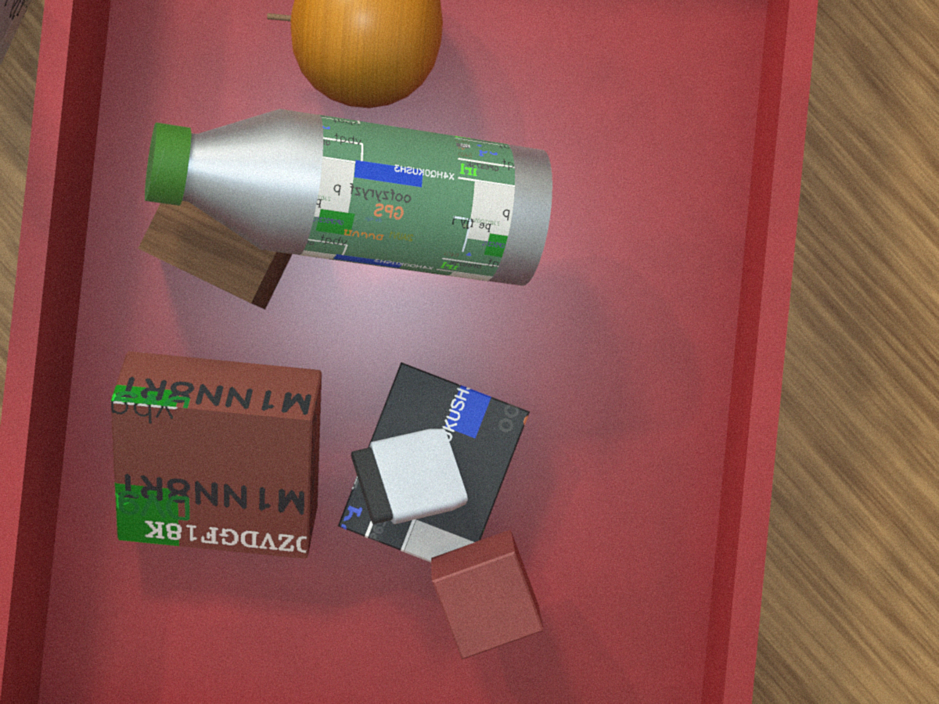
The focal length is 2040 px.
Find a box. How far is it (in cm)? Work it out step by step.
Location: (216, 454)
Endpoints: (112, 444), (319, 464)
Size in the image = sqrt((319 - 112)^2 + (464 - 444)^2) = 208 px
True size: about 8.2 cm
Depth = focal length * true size / size in the image = 2040 * 8.2 / 208 = 80.4 cm
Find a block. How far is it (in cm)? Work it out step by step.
Location: (486, 594)
Endpoints: (468, 544), (503, 644)
Size in the image = sqrt((503 - 468)^2 + (644 - 544)^2) = 106 px
True size: about 4.4 cm
Depth = focal length * true size / size in the image = 2040 * 4.4 / 106 = 84.7 cm
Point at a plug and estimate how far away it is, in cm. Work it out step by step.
Location: (409, 476)
Endpoints: (361, 488), (456, 465)
Size in the image = sqrt((456 - 361)^2 + (488 - 465)^2) = 98 px
True size: about 4.0 cm
Depth = focal length * true size / size in the image = 2040 * 4.0 / 98 = 83.3 cm
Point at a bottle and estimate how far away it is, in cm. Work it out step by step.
Location: (363, 192)
Endpoints: (148, 161), (548, 219)
Size in the image = sqrt((548 - 148)^2 + (219 - 161)^2) = 404 px
True size: about 15.3 cm
Depth = focal length * true size / size in the image = 2040 * 15.3 / 404 = 77.3 cm
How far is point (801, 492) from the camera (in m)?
0.863
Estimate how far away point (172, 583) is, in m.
0.861
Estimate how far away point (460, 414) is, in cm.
83.1
